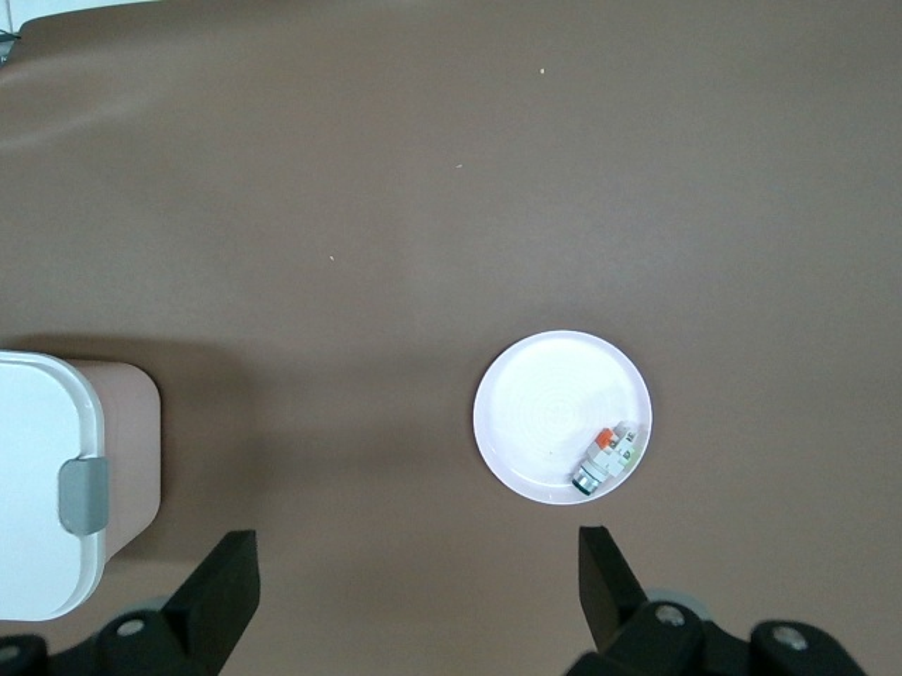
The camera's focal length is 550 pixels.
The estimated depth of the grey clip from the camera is 462 mm.
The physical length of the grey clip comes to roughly 67 mm.
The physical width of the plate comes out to 187 mm.
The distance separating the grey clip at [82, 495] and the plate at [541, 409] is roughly 433 mm.
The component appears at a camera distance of 551 mm.
